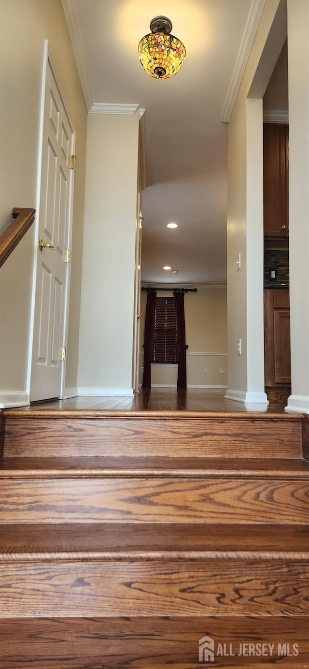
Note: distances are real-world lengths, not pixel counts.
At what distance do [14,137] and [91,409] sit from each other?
128cm

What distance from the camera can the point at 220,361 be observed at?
31.8 ft

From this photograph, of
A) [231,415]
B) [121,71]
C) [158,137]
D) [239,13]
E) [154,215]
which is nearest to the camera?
[231,415]

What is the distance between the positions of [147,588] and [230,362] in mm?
2549

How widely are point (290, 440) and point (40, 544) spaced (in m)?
1.03

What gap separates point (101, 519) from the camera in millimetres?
1315

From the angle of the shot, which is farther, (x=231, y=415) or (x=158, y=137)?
(x=158, y=137)

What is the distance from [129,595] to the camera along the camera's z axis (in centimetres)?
108

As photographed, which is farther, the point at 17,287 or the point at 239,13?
the point at 239,13

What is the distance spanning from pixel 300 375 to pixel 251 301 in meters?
1.20

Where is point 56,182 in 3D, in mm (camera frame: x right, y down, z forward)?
(-634, -980, 2633)

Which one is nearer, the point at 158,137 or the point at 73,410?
the point at 73,410

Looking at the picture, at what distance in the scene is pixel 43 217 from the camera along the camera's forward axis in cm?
238

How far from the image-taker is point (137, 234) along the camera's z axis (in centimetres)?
396

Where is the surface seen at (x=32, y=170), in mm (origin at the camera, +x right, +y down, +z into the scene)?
(-641, -862, 2146)

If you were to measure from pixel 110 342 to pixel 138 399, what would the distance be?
699 mm

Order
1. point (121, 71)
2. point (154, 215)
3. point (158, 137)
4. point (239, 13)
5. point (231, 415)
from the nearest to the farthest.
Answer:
1. point (231, 415)
2. point (239, 13)
3. point (121, 71)
4. point (158, 137)
5. point (154, 215)

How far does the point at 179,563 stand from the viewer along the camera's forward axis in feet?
3.60

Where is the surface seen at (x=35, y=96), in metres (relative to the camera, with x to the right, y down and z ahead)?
(-0.63, -1.26, 2.16)

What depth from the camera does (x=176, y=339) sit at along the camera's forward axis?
31.7 feet

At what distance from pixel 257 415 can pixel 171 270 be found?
735 cm

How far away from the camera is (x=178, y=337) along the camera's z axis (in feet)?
31.6

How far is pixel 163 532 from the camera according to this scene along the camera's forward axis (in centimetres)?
123
